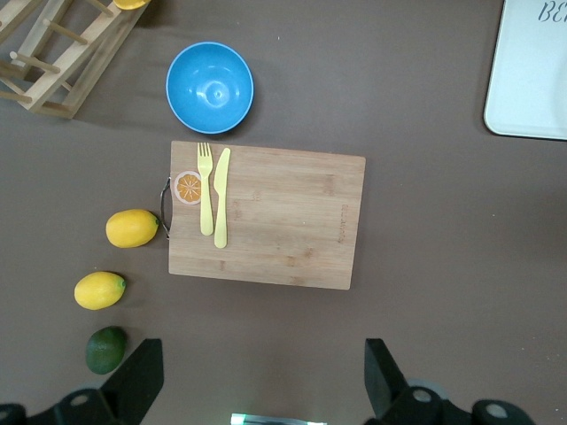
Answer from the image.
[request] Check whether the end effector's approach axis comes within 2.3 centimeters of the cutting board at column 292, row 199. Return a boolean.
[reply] False
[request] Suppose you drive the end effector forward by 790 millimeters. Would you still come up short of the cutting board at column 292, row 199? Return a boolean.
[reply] False
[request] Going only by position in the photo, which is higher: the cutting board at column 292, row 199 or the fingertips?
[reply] The cutting board at column 292, row 199
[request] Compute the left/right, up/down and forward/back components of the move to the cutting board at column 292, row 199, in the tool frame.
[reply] Right 2.1 centimeters, up 5.3 centimeters and forward 43.2 centimeters
